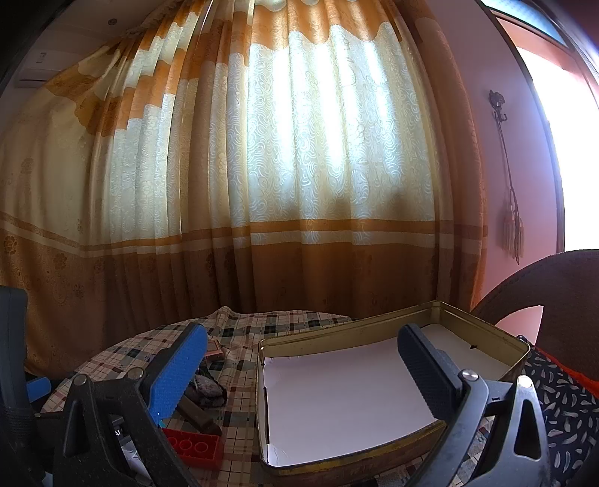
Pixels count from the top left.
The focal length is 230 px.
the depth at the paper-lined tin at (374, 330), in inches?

12.3 inches

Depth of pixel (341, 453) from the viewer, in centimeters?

14.1 centimeters

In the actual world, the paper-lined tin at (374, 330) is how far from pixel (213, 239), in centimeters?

58.8 centimeters

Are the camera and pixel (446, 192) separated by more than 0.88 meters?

no

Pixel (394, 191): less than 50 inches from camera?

yes

